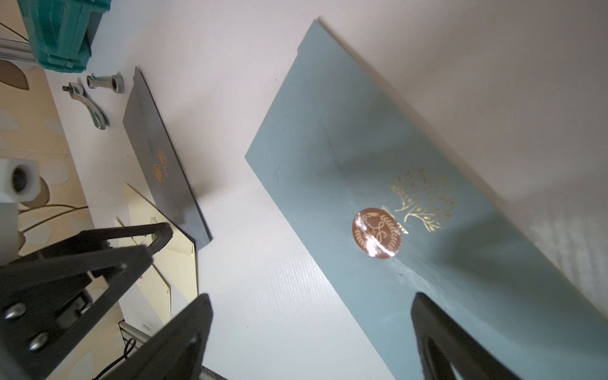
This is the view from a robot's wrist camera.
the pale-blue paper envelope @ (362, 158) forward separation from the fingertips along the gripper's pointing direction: 0.06 m
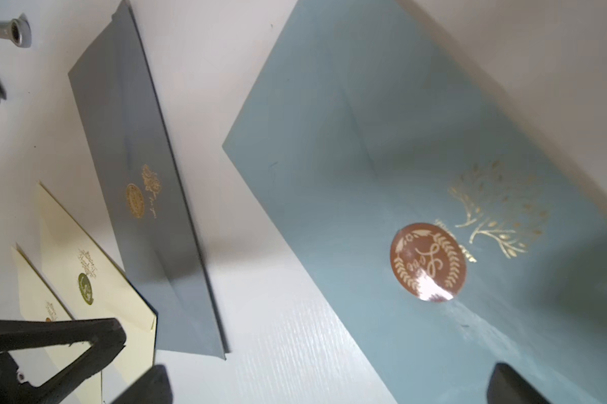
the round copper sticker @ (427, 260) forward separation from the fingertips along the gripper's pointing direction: 0.05 m
